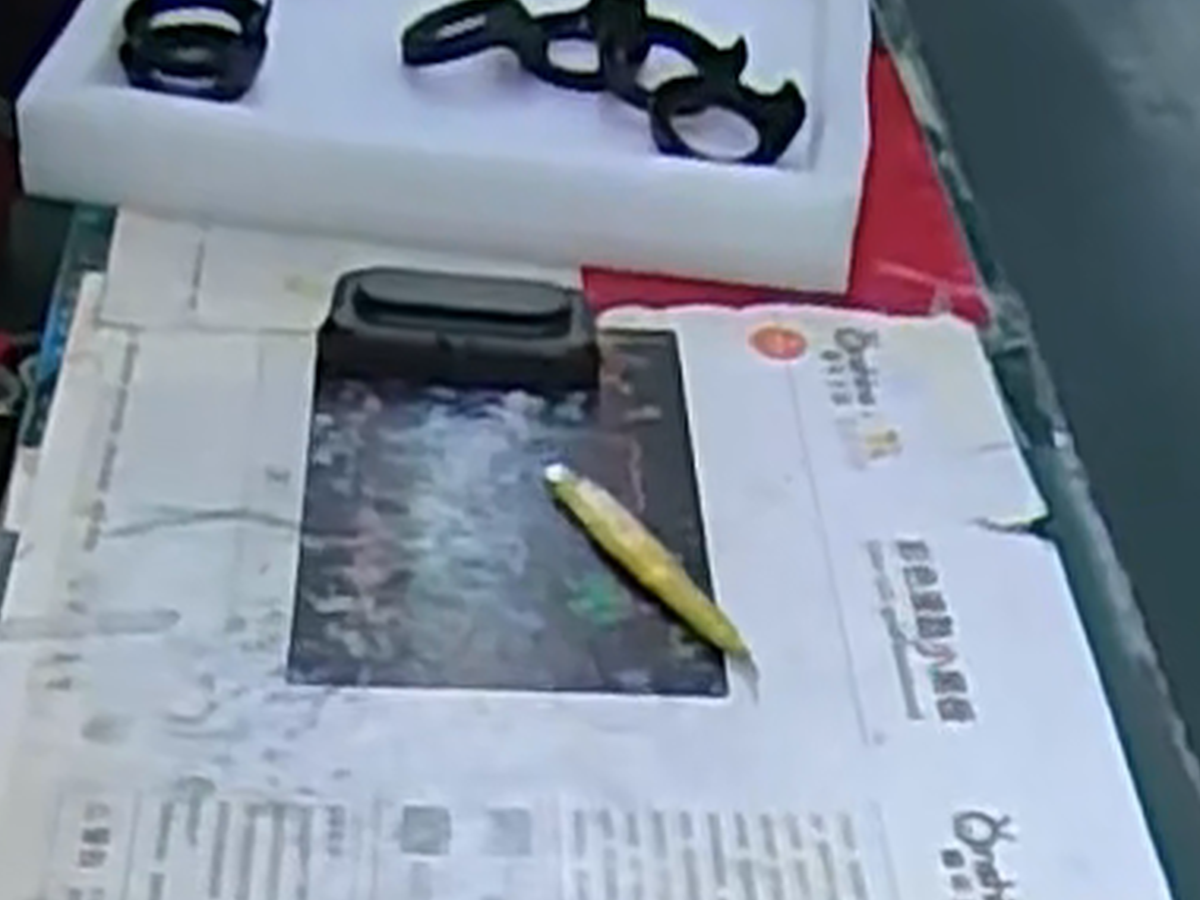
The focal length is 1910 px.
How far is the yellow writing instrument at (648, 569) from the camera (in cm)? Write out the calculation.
Opposite edges: (548, 464), (755, 672)
Physical size: about 10.4 cm
Size in the image = sqrt((755 - 548)^2 + (672 - 464)^2) = 293 px
Depth = focal length * physical size / size in the image = 1910 * 10.4 / 293 = 67.8 cm
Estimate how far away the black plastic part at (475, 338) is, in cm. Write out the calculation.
Opposite edges: (323, 322), (597, 343)
Physical size: about 10.7 cm
Size in the image = sqrt((597 - 323)^2 + (343 - 322)^2) = 275 px
Depth = focal length * physical size / size in the image = 1910 * 10.7 / 275 = 74.3 cm
